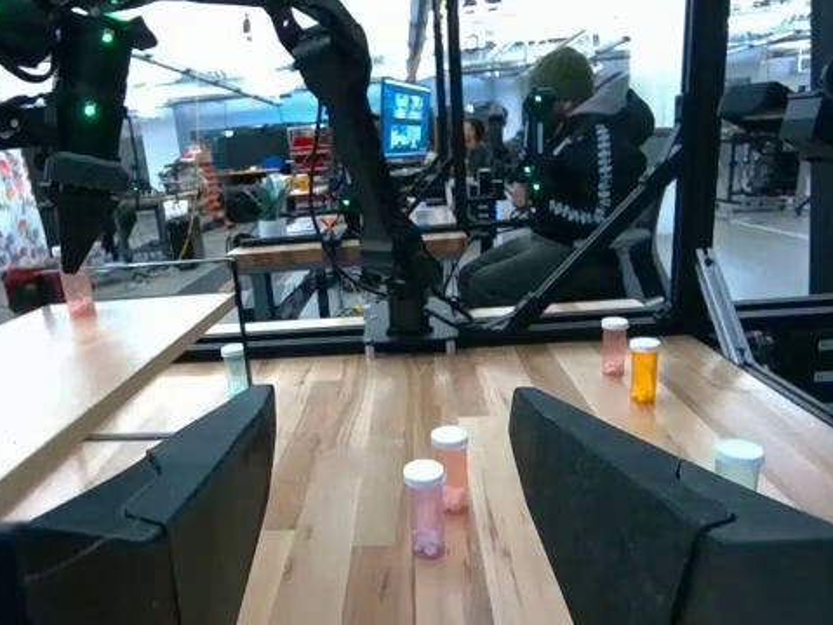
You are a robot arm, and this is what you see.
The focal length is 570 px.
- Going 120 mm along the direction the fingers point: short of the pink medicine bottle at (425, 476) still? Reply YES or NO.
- YES.
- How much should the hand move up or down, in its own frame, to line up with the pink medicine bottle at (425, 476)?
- 162 mm down.
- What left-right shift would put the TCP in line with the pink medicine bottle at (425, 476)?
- 35 mm to the right.
